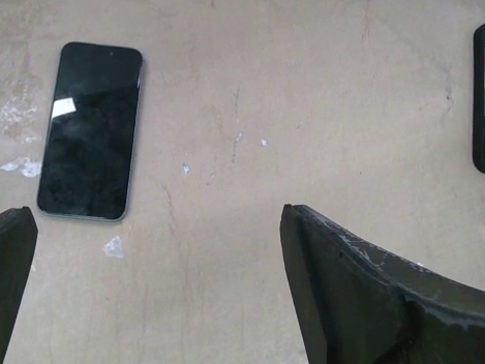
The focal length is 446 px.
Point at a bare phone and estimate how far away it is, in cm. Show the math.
Position in the image: (90, 131)
Endpoints: (79, 217), (101, 45)
Apparent span = sqrt((101 - 79)^2 + (217 - 45)^2) = 173 px
Actual span ≈ 14.4 cm
Distance = focal length * actual span / apparent span = 446 * 14.4 / 173 = 37.1 cm
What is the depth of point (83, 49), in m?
0.376
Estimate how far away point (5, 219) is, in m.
0.125
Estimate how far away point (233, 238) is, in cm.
35.8
